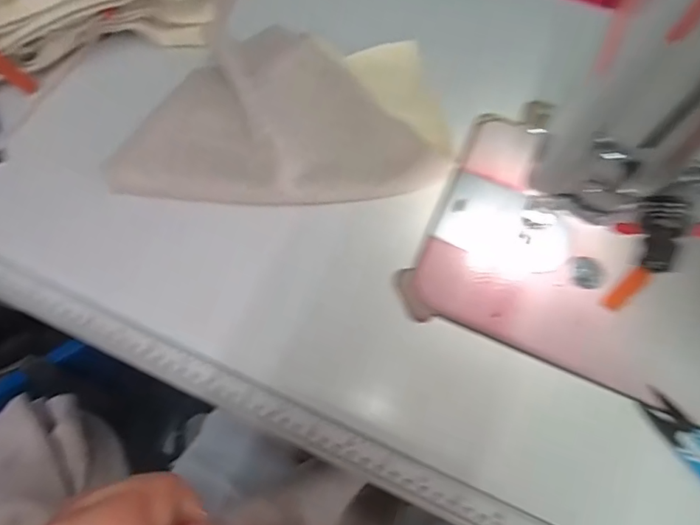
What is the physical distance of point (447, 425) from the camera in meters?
0.321

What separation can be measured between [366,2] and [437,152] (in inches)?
6.08

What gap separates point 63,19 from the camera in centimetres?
36.1

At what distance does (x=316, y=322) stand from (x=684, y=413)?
251 mm

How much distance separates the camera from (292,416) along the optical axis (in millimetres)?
319

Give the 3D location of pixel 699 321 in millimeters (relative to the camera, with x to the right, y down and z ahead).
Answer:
(242, 41, 342)

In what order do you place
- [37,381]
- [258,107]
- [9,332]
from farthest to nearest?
[9,332], [37,381], [258,107]

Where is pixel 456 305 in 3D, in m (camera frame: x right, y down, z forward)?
(0.075, 0.031, 0.343)

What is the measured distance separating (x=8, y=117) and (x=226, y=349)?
258 millimetres

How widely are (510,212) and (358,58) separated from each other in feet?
0.588

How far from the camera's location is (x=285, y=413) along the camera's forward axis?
31.9 centimetres

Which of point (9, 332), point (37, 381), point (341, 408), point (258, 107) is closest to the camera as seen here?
point (341, 408)

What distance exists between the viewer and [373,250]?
355 millimetres

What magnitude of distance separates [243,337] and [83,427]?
337 mm

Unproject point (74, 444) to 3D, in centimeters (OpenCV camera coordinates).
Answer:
(-30.7, 20.4, 52.3)

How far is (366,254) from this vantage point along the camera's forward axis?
0.353m

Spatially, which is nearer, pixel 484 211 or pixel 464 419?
pixel 464 419

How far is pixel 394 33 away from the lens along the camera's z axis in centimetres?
41.9

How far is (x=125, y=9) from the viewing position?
1.242ft

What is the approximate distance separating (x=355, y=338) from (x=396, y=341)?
0.095 ft

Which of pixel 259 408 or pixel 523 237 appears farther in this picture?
pixel 523 237

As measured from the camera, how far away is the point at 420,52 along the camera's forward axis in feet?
1.352
